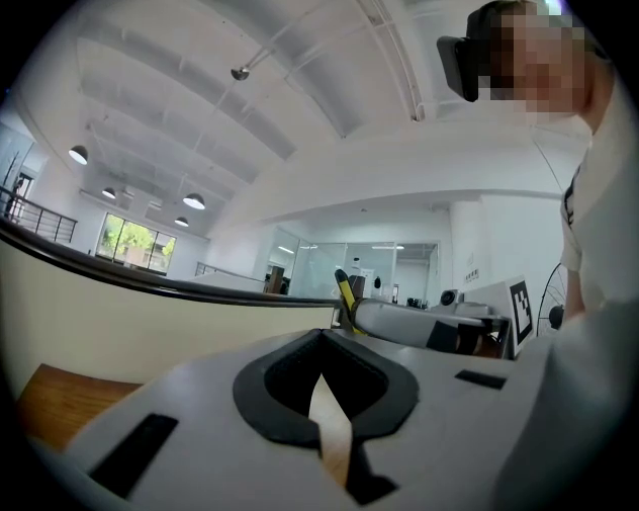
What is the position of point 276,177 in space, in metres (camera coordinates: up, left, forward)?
(1.738, 0.960, 3.111)

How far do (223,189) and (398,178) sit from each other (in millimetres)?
4908

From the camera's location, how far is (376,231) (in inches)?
137.89

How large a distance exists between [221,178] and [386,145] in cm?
428.7

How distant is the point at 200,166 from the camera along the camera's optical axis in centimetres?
310.8

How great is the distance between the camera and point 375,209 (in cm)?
359.7

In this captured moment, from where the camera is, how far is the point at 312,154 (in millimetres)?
2588

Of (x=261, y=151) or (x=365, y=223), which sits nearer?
(x=261, y=151)

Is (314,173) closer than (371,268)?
Yes

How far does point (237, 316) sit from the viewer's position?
0.469m

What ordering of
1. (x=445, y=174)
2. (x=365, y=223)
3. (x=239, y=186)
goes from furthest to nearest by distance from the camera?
1. (x=239, y=186)
2. (x=365, y=223)
3. (x=445, y=174)

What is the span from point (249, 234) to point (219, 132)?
2419 millimetres

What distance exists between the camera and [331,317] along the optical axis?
95.5cm

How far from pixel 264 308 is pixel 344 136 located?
2.879m

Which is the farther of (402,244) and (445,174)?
(402,244)

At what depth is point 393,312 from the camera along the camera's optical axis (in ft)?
0.290

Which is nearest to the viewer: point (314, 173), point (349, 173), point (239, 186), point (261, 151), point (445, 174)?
point (445, 174)

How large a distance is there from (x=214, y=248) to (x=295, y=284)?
3.156m

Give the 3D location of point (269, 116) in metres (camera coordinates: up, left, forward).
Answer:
(2.537, 0.920, 2.135)

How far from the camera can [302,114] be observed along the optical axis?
6.634 feet

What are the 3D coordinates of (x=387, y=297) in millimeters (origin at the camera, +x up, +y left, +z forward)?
(-918, -1465, 3055)

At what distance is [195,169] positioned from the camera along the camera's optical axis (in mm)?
3178

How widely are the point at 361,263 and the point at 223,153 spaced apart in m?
4.306
